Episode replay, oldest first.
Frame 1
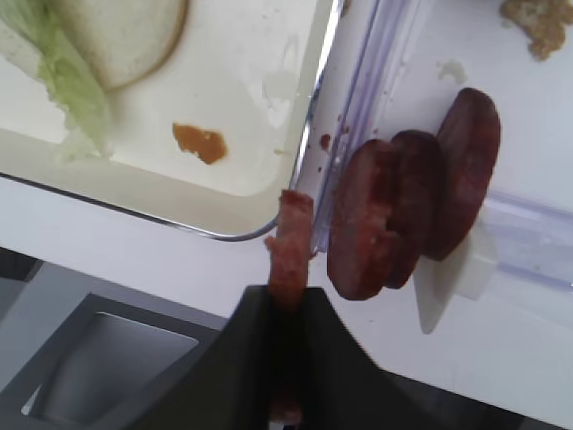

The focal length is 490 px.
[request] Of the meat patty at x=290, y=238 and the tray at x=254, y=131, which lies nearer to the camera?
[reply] meat patty
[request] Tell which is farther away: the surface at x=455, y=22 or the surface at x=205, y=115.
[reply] surface at x=205, y=115
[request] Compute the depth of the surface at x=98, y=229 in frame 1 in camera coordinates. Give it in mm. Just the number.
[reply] 247
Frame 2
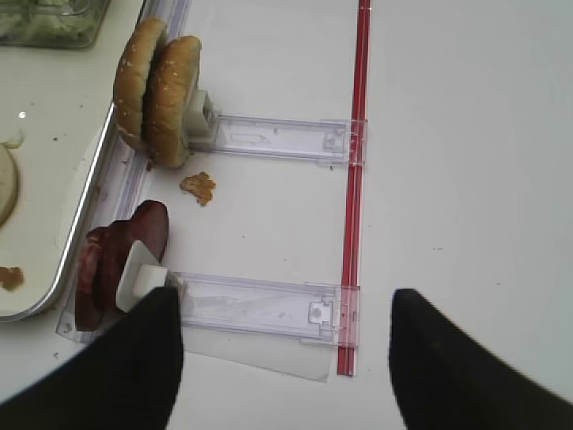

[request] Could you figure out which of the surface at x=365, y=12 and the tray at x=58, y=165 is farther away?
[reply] surface at x=365, y=12
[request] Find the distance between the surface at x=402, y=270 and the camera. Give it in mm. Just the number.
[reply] 330
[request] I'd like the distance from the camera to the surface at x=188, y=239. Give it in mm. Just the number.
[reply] 343
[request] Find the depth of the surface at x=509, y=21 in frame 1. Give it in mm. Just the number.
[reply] 174
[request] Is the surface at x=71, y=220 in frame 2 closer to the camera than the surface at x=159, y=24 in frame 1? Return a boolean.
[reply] false
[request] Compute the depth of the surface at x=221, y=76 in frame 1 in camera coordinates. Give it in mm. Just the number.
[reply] 199
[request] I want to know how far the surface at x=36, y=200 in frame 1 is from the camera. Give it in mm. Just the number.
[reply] 246
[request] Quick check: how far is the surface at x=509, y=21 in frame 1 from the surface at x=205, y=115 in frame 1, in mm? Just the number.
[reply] 123
